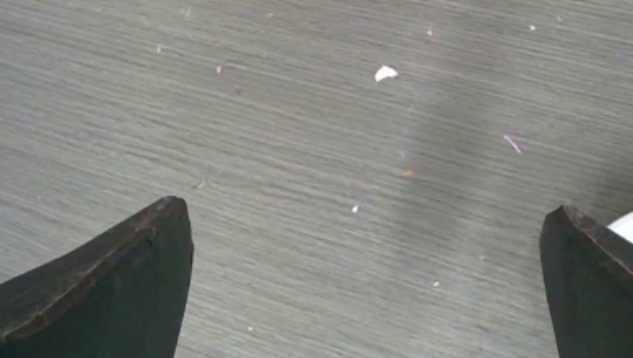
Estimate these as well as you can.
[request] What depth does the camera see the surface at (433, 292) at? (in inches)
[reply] That's 13 inches.
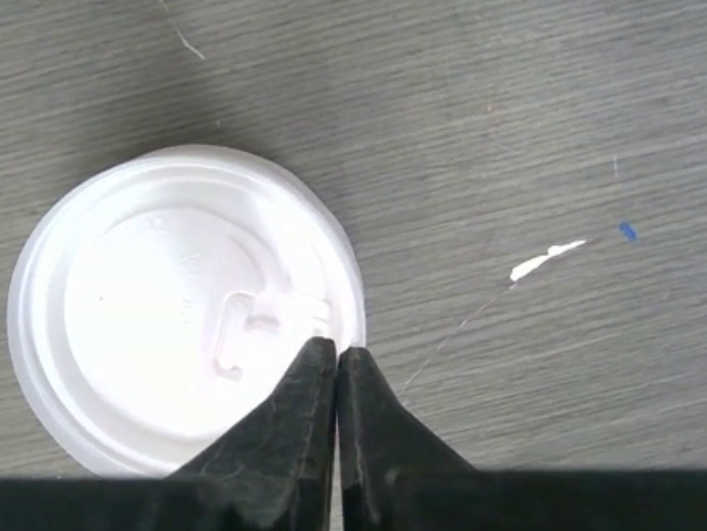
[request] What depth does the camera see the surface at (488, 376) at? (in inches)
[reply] That's 10 inches.
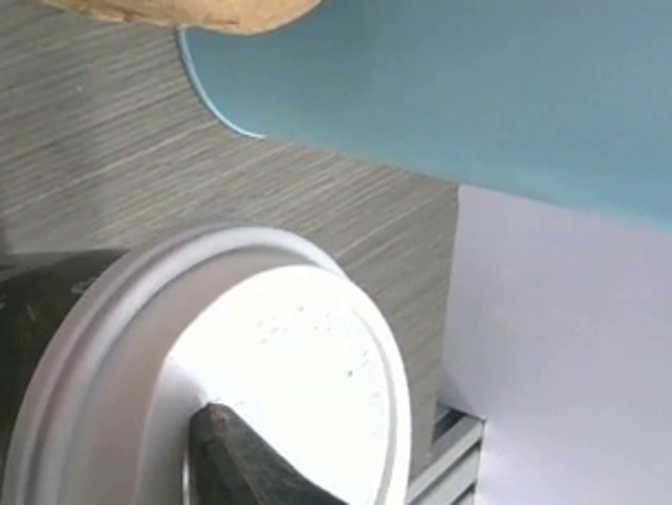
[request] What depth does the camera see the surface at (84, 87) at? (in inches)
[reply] That's 9 inches.
